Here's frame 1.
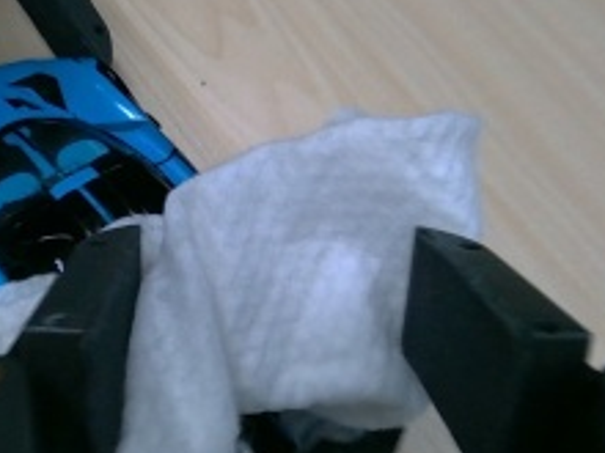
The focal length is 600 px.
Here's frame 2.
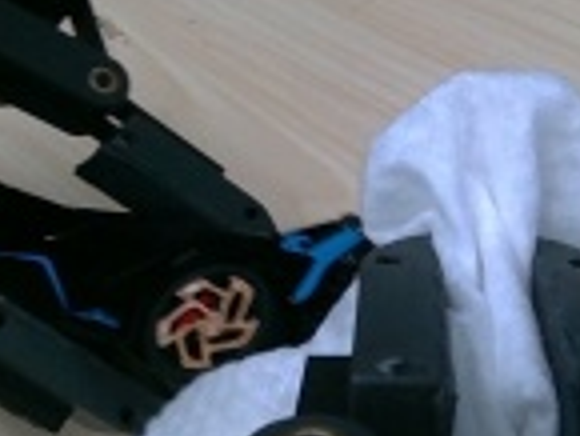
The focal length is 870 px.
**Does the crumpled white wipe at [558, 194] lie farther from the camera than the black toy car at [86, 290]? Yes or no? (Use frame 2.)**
No

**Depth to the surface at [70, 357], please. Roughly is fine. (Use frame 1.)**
6 cm

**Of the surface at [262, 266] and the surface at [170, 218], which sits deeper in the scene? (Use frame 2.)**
The surface at [170, 218]

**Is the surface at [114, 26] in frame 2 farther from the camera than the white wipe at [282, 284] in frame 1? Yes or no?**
Yes

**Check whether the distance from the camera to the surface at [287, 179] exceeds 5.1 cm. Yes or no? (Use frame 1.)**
Yes

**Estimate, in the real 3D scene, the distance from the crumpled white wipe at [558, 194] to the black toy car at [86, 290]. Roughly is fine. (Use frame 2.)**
8 cm

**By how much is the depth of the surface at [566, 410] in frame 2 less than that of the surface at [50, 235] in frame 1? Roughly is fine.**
5 cm

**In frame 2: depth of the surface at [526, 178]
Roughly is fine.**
10 cm

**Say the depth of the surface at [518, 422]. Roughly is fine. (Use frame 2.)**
8 cm

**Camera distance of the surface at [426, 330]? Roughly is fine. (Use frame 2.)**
8 cm

